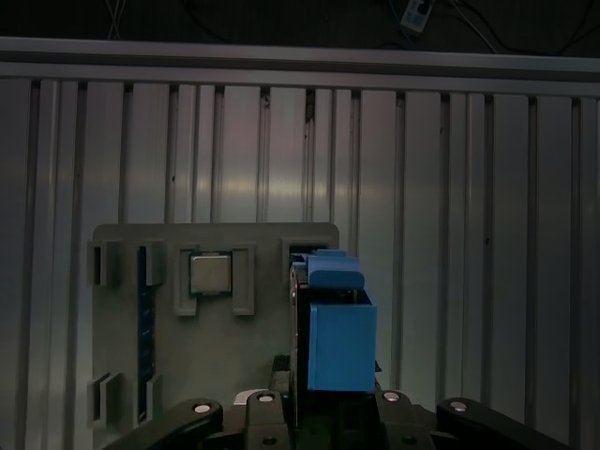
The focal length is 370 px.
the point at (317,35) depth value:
1177 mm
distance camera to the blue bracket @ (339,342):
113 mm
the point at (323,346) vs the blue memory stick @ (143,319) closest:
the point at (323,346)
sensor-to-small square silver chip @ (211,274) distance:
303 mm
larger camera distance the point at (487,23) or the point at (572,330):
the point at (487,23)
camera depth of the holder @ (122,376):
307 mm
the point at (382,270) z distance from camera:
324 mm
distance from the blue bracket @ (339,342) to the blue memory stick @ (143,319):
227 mm
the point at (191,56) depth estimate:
325 mm
